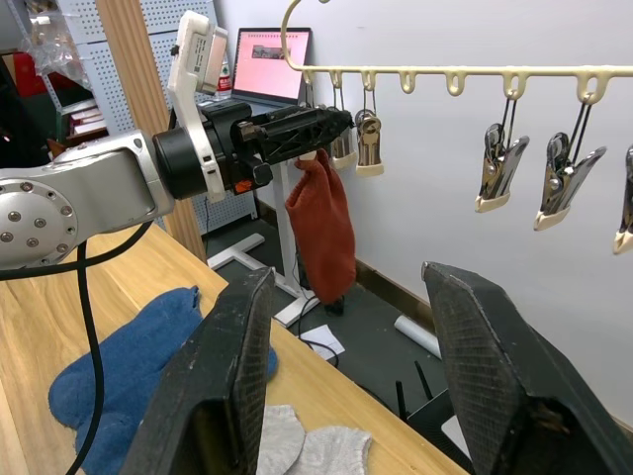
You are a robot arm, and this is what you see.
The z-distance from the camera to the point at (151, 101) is 0.52 meters.
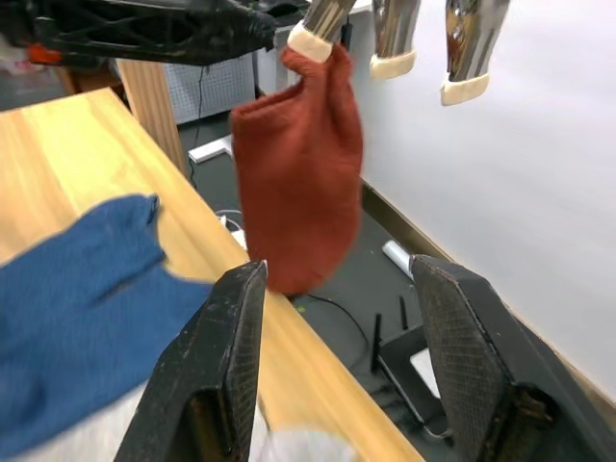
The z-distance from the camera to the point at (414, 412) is 0.80 meters.
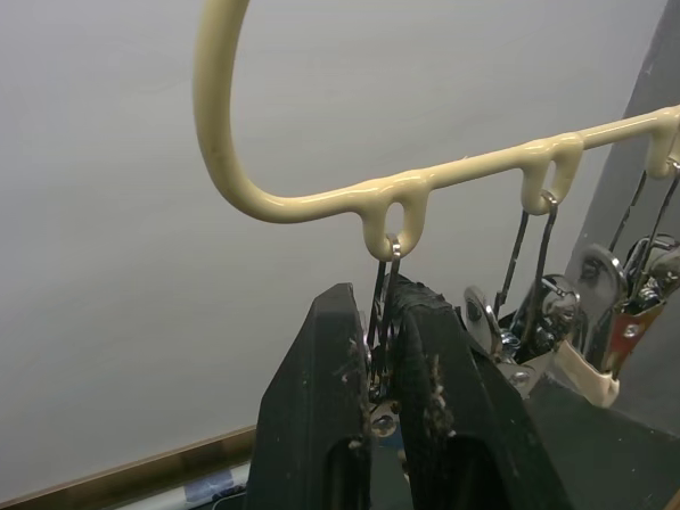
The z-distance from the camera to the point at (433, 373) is 0.07 meters.
